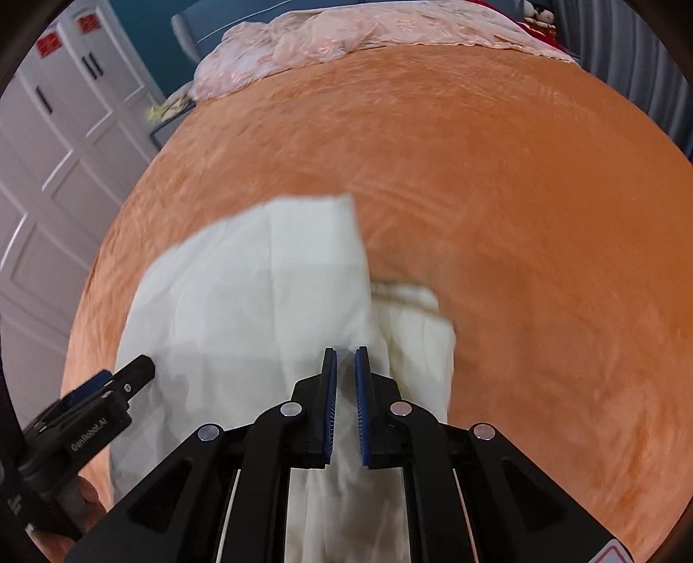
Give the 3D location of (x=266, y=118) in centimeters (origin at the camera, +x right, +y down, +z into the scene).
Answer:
(-18.7, -39.7, 50.7)

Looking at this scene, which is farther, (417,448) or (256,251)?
(256,251)

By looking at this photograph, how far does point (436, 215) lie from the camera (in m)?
0.259

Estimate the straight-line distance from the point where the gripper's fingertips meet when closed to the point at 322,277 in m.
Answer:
0.045

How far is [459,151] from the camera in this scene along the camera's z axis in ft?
0.989

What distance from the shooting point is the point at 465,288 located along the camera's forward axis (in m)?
0.215

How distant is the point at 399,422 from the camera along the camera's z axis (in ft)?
0.226

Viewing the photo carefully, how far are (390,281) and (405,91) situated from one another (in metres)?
0.452

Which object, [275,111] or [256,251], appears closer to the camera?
[256,251]

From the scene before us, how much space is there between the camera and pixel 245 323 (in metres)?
0.135

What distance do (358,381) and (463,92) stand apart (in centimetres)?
57.5

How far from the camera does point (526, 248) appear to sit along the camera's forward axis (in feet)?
0.707

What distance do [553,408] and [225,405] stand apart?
226 millimetres

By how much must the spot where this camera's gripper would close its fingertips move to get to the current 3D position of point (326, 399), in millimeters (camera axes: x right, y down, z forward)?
(-8, -2, -49)

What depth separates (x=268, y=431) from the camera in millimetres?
63

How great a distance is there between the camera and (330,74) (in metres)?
0.593

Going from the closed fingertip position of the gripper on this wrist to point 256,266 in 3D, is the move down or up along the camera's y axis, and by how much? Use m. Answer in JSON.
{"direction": "up", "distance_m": 0.050}

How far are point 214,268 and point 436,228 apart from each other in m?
0.204

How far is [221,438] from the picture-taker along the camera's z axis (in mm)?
59

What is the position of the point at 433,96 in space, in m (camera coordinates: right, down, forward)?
(0.164, -0.371, 0.396)

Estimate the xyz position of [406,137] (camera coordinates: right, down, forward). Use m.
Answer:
(0.086, -0.222, 0.339)

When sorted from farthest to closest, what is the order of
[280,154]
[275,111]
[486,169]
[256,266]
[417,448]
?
1. [275,111]
2. [280,154]
3. [486,169]
4. [256,266]
5. [417,448]

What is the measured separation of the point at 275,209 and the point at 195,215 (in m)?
0.303

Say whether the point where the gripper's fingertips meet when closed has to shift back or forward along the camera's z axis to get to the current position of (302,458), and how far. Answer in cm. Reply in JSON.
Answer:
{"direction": "back", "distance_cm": 6.9}

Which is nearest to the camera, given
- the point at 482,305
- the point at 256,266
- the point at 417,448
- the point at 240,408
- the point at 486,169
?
the point at 417,448

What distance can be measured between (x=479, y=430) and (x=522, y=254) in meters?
0.212

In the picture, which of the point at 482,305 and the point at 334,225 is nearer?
the point at 334,225
